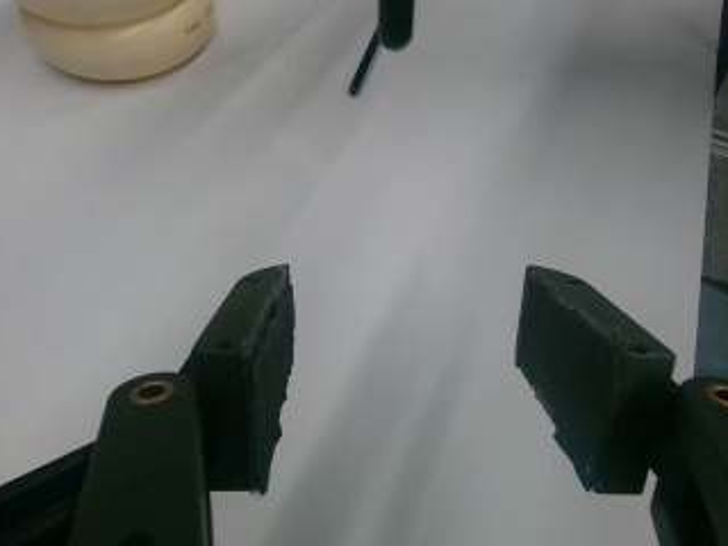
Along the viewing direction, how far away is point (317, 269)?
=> 21.4 centimeters.
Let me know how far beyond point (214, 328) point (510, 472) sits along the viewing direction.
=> 9.4 centimeters.
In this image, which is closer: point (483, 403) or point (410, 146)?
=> Point (483, 403).
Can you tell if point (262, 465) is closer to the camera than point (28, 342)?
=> Yes.
